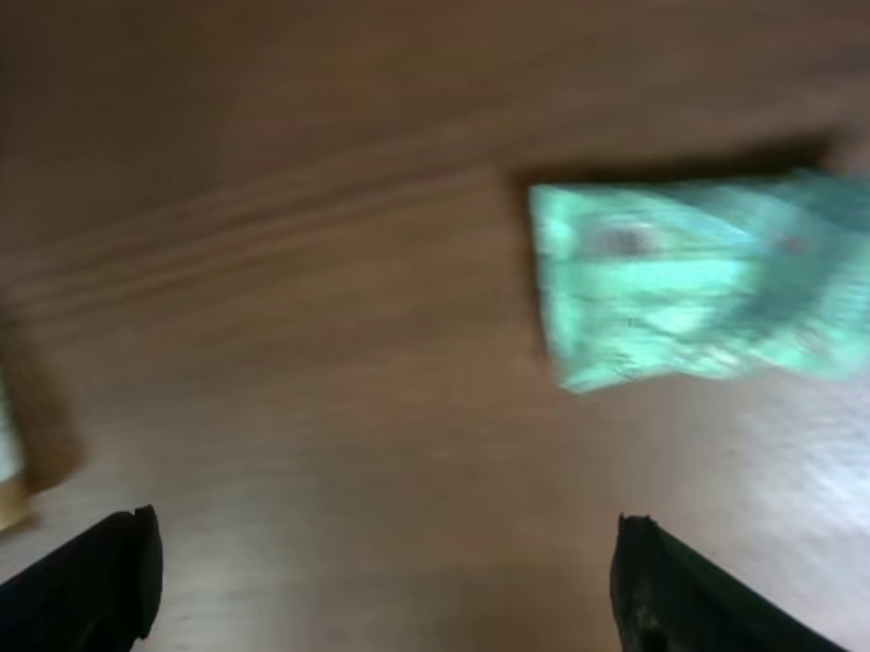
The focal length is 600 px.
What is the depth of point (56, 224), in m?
0.307
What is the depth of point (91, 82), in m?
0.282
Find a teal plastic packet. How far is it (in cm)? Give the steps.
Location: (717, 277)
Opposite edges: (738, 179), (747, 371)
Span in pixels = √((747 − 738)² + (371 − 179)²) = 192 px
Real span ≈ 7.0 cm
Depth = focal length × real span / span in pixels = 600 × 7.0 / 192 = 21.9 cm
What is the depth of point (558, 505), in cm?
28.6
